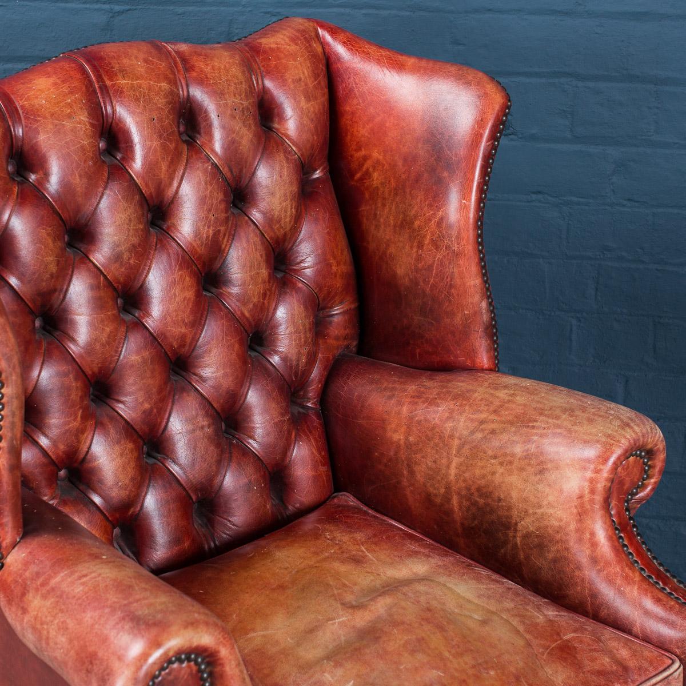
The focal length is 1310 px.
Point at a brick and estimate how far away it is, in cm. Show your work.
Position in the image: (551, 171)
Edge pixels: (498, 168), (611, 172)
Apparent size = sqrt((611 - 498)^2 + (172 - 168)^2) = 113 px
Physical size ≈ 19.0 cm
Depth = focal length * physical size / apparent size = 1310 * 19.0 / 113 = 220.3 cm
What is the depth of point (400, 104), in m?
1.777
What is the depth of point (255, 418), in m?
1.772
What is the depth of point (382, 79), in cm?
179.2
